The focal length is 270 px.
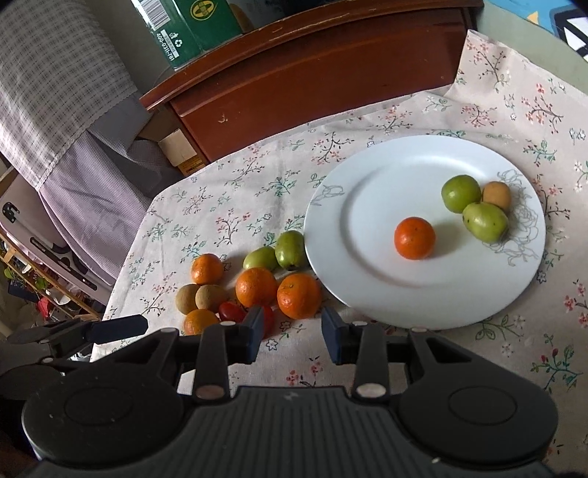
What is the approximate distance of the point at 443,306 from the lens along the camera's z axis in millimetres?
147

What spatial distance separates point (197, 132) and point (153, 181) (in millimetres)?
251

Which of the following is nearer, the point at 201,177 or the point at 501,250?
the point at 501,250

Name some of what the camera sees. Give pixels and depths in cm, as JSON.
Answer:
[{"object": "white plate", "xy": [368, 191], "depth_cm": 24.2}]

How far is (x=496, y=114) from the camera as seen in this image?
23.4 cm

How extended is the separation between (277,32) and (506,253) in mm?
318

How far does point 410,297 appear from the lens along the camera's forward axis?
0.534 feet

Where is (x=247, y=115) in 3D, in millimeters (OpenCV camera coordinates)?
(-59, -185, 351)

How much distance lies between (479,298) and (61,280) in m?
0.97

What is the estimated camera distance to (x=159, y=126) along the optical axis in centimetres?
56.9

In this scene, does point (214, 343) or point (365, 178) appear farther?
point (365, 178)

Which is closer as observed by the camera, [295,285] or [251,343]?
[251,343]

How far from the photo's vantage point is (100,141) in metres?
0.44

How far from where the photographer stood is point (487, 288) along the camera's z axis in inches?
5.49

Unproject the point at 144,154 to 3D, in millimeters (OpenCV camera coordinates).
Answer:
(-314, -200, 507)

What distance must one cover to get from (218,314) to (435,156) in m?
0.25

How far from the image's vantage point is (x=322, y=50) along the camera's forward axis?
0.27 metres

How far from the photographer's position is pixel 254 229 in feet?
0.91
